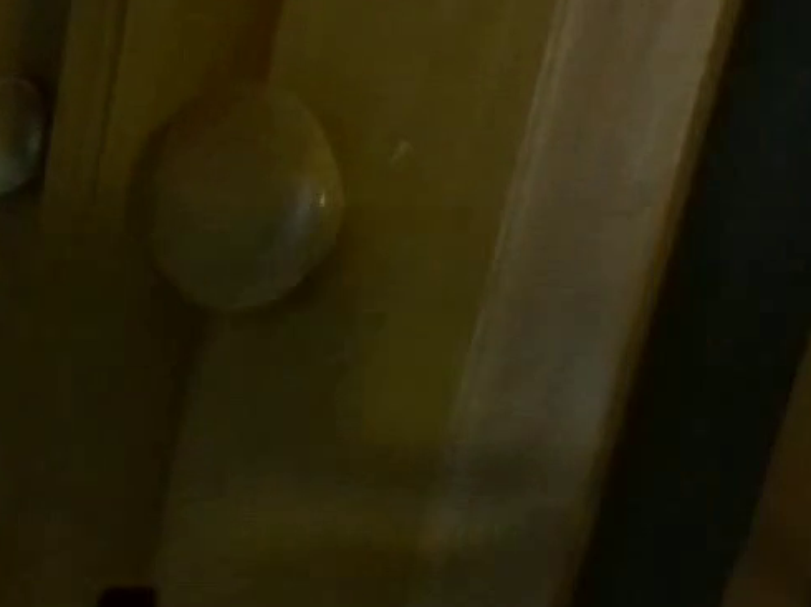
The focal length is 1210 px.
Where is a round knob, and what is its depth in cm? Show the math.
Pixel: (237, 207)
Opposite edges: (197, 101), (280, 297)
Apparent span = √((280 − 197)² + (297 − 101)²) = 213 px
Actual span ≈ 4.6 cm
Depth = focal length × actual span ÷ apparent span = 1210 × 4.6 ÷ 213 = 26.1 cm
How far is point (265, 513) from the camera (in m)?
0.266
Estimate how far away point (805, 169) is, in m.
0.315
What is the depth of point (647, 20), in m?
0.217
